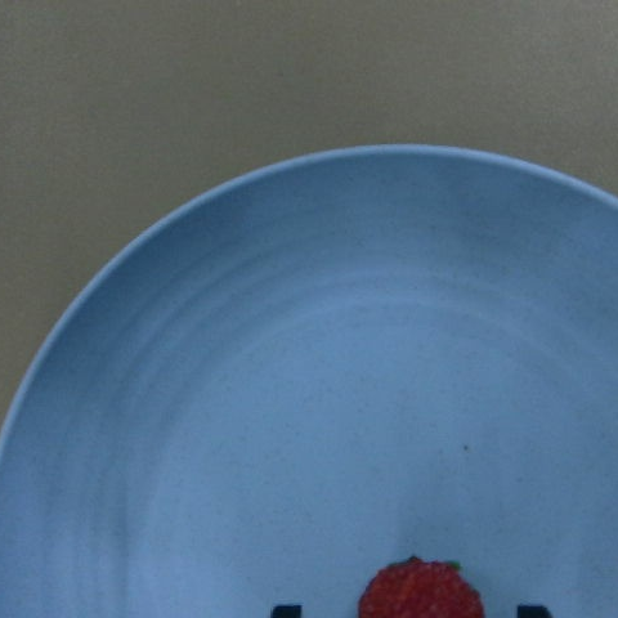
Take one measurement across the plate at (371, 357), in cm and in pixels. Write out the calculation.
Real size ≈ 12.1 cm
Opposite edges: (371, 147), (371, 574)
Apparent size = 574 - 147 = 427 px
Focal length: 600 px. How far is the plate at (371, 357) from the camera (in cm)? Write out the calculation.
Distance = focal length * real size / apparent size = 600 * 12.1 / 427 = 17.0 cm
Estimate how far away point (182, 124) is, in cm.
19.7
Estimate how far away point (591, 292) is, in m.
0.165
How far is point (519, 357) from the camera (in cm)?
17.1
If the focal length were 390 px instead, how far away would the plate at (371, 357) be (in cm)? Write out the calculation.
Distance = focal length * real size / apparent size = 390 * 12.1 / 427 = 11.1 cm
